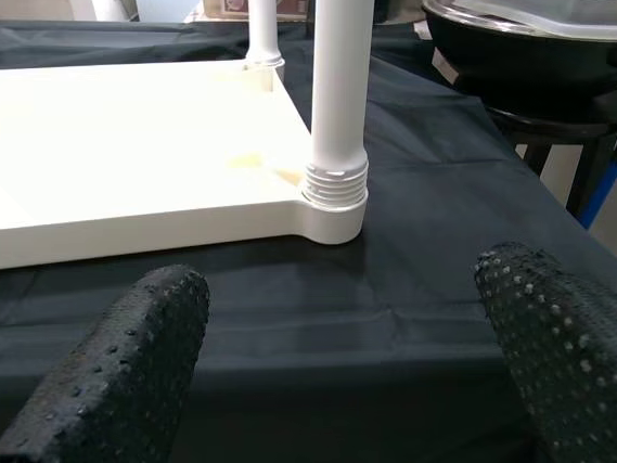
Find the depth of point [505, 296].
About 8.6cm

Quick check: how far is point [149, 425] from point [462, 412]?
About 23.8cm

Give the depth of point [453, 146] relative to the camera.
About 45.3cm

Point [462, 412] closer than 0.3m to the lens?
Yes

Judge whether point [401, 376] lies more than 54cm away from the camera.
No

